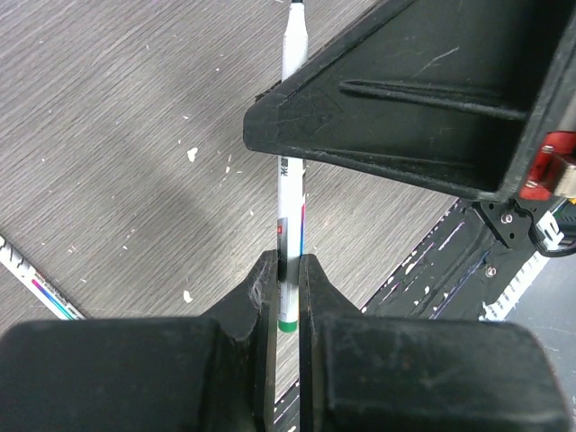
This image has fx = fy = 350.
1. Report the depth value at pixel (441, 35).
Approximately 9.2 cm
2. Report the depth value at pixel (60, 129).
Approximately 23.6 cm
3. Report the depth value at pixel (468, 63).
Approximately 9.4 cm
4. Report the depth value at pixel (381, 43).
Approximately 9.6 cm
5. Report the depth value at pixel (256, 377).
Approximately 7.6 cm
